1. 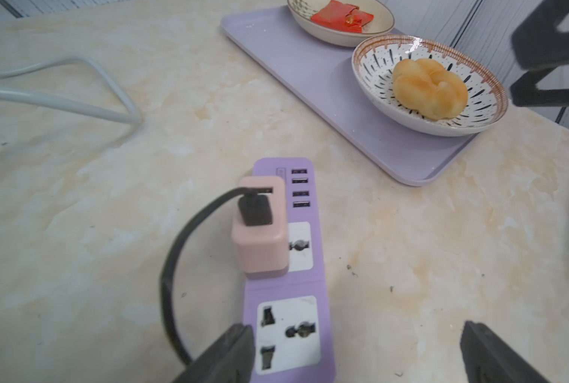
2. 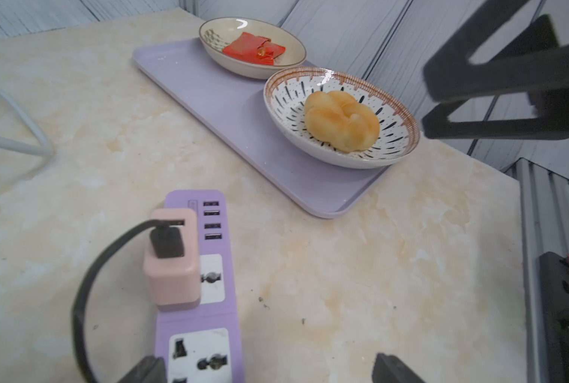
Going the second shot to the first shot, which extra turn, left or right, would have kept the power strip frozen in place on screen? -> right
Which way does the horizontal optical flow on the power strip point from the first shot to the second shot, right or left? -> left
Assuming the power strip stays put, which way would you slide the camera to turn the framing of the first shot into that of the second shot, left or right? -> right
